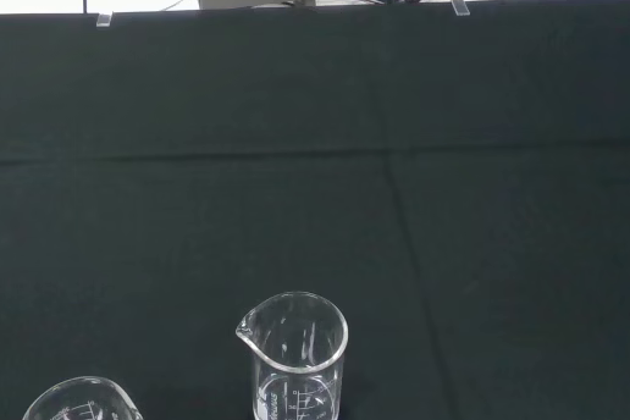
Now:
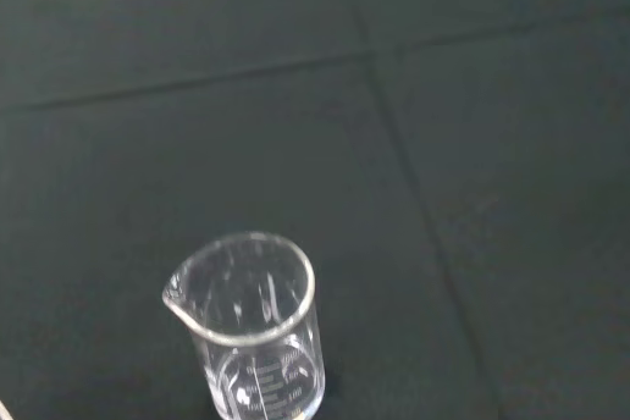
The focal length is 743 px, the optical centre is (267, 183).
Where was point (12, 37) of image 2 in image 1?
[93, 94]
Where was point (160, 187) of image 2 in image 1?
[215, 241]
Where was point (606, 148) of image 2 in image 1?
[567, 257]
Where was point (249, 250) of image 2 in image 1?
[304, 304]
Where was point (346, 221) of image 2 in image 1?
[361, 288]
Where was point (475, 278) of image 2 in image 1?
[457, 346]
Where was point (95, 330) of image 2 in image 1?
[162, 349]
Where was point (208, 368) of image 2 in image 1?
[261, 387]
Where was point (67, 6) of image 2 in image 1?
[139, 74]
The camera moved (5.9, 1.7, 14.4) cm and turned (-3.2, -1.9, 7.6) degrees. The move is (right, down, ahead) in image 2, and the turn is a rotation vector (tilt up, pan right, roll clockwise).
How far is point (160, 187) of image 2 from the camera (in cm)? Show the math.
In image 1: (215, 241)
Lens distortion: small
Without the rotation = (215, 241) rotated by (3.2, 1.9, -7.6) degrees = (245, 204)
Disparity in x = 245 - 160 = 85 px
Pixels from centre = 245 - 267 = -22 px
Depth = (focal length * move right - pixels from centre * move ahead) / disparity = (743 * 5.9 - (-22) * 14.4) / 85 = (4383.7 - (-316.8)) / 85 = 4700.5 / 85 = 55.3 cm
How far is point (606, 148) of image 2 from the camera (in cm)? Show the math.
In image 1: (567, 257)
Lens distortion: small
Without the rotation = (567, 257) rotated by (3.2, 1.9, -7.6) degrees = (600, 174)
Disparity in y = 174 - 148 = 26 px
Pixels from centre = 174 - 183 = -9 px
Depth = (focal length * move down - pixels from centre * move ahead) / disparity = (743 * 1.7 - (-9) * 14.4) / 26 = (1263.1 - (-129.6)) / 26 = 1392.7 / 26 = 53.6 cm
